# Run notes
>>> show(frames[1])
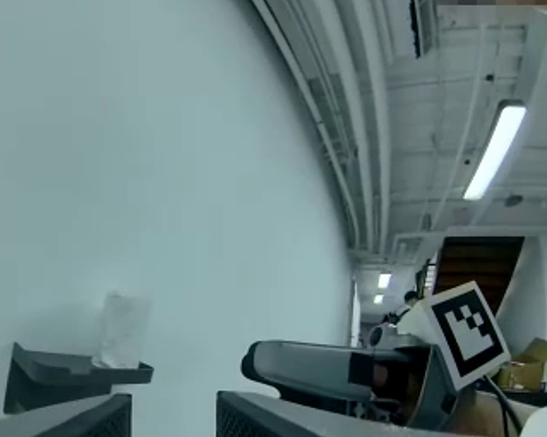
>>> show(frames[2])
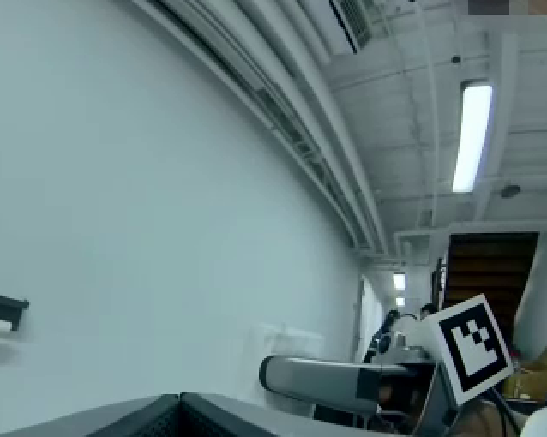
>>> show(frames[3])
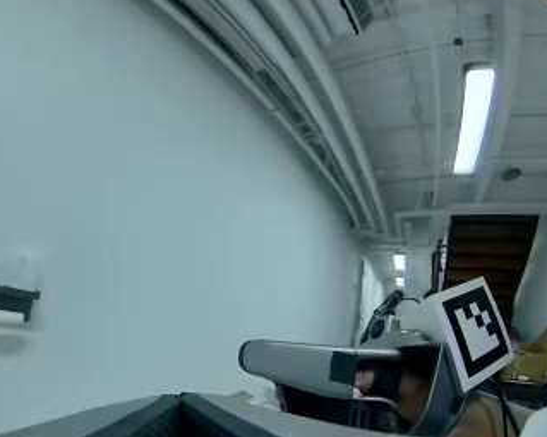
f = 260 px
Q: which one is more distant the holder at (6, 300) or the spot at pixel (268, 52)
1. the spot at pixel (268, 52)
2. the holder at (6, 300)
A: 1
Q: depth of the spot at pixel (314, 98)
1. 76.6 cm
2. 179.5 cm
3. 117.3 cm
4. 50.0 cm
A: 2
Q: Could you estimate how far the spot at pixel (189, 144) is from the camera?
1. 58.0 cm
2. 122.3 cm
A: 2
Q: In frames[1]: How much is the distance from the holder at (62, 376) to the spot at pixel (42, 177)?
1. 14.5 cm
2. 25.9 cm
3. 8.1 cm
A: 2
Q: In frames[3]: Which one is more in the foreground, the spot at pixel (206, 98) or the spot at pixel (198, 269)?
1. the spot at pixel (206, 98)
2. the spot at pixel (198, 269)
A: 2
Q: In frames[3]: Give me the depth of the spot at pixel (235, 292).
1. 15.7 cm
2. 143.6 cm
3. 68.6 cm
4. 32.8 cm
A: 2
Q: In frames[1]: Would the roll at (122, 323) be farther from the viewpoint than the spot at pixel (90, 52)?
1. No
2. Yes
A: 1
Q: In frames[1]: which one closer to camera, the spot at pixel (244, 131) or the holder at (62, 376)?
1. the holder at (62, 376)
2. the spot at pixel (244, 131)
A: 1
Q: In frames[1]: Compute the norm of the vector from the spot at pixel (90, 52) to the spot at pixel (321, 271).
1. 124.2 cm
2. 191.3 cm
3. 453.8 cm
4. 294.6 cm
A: 2
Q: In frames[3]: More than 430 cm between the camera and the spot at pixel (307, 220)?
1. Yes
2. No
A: 2
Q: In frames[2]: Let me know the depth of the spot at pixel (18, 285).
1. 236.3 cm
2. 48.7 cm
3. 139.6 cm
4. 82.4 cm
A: 2
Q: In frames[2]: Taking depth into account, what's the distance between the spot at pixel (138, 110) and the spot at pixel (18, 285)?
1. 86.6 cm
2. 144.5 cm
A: 1
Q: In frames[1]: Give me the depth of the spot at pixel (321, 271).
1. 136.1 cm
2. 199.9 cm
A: 2
